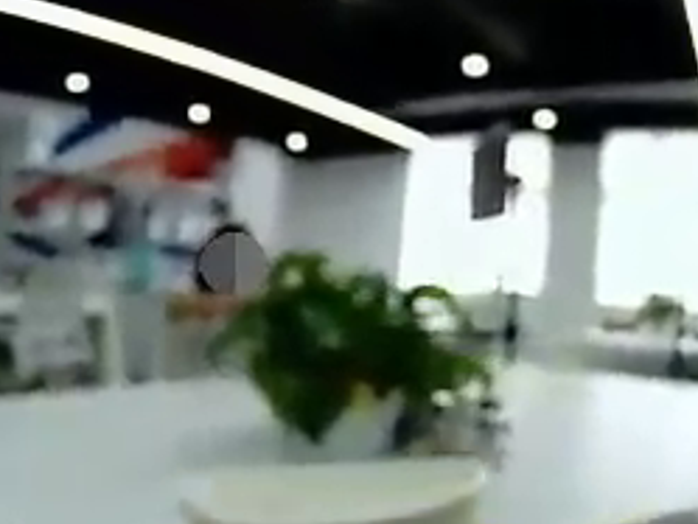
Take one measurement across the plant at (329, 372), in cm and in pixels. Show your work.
True size ~ 25.3 cm
Endpoints: (281, 421), (409, 292)
Size in the image = sqrt((409 - 281)**2 + (421 - 292)**2) = 182 px
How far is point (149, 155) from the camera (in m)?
5.894
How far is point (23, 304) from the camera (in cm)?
268.1
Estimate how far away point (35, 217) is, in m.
4.965
